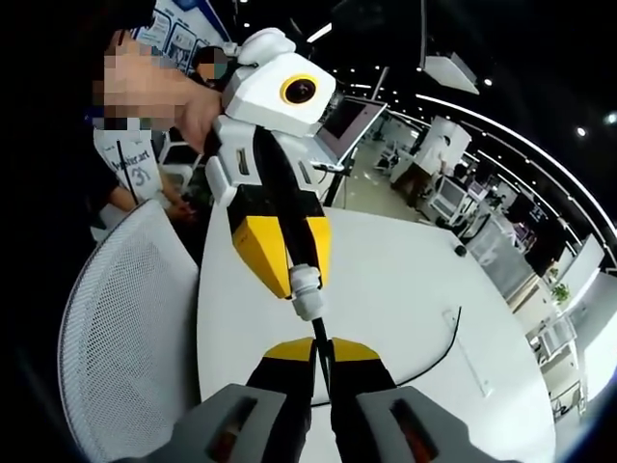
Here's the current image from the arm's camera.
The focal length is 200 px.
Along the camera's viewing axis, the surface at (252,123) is 134 millimetres out.
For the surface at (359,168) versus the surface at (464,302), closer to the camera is the surface at (464,302).
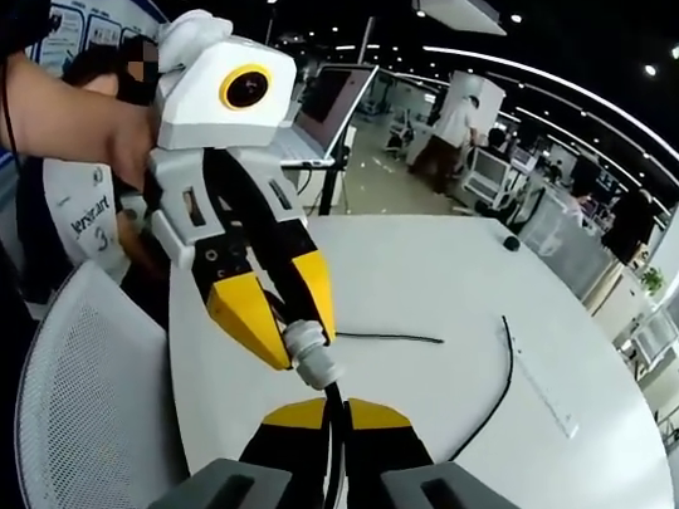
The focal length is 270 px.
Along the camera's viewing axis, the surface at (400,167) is 3841 millimetres out.
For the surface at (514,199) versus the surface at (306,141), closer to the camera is the surface at (306,141).
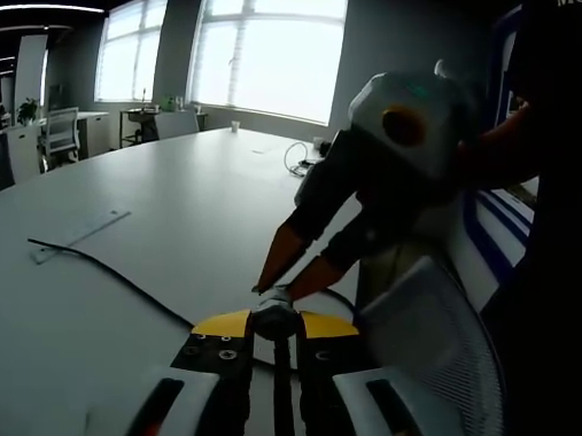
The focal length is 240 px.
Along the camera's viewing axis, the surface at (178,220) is 562 millimetres out.
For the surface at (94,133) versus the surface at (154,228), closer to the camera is the surface at (154,228).
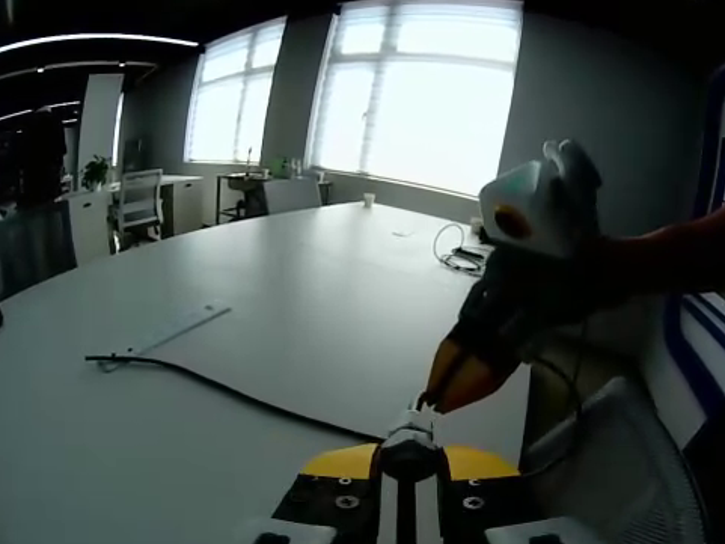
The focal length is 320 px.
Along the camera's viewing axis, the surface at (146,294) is 622 millimetres out.
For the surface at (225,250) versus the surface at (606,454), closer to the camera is the surface at (606,454).
